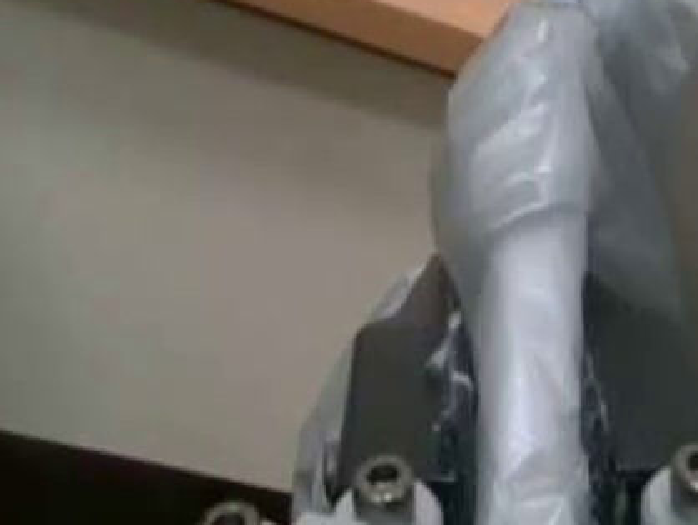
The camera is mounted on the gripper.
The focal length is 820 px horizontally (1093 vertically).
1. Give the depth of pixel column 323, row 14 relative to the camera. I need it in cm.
28.7 cm from the camera.
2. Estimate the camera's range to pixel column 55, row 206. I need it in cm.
Its depth is about 31.7 cm.
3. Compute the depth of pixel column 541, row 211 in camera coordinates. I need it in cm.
Somewhere near 12.5 cm.
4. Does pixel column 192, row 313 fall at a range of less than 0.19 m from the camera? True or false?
False
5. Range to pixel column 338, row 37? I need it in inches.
About 11.8 in.
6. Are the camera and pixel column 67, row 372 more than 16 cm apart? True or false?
True
